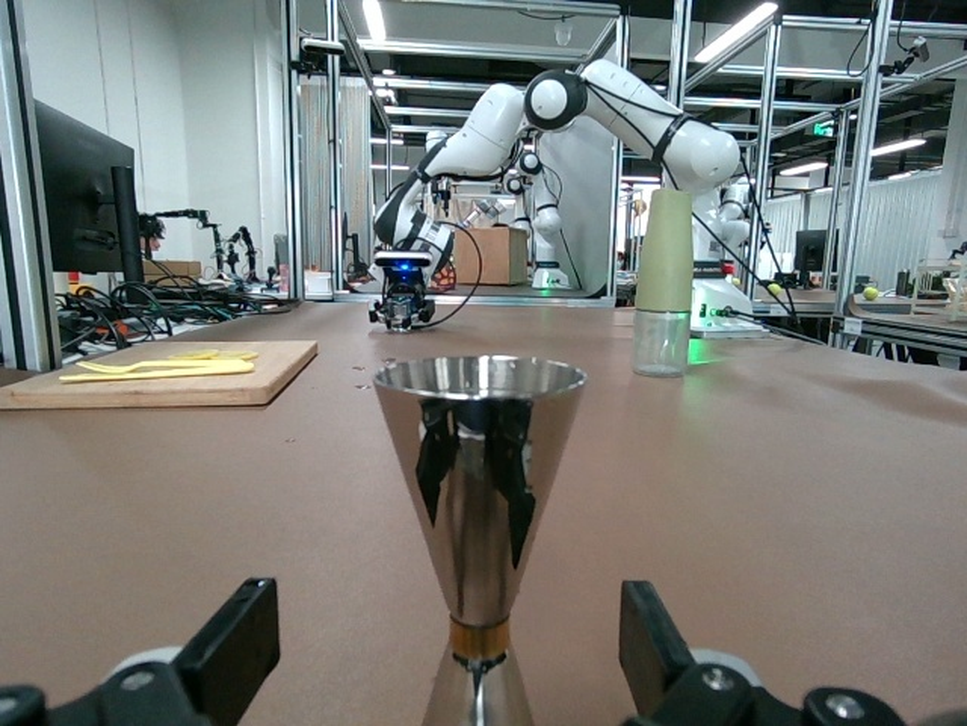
* **the metal jigger lateral offset from jaws:** right 0.8 centimetres
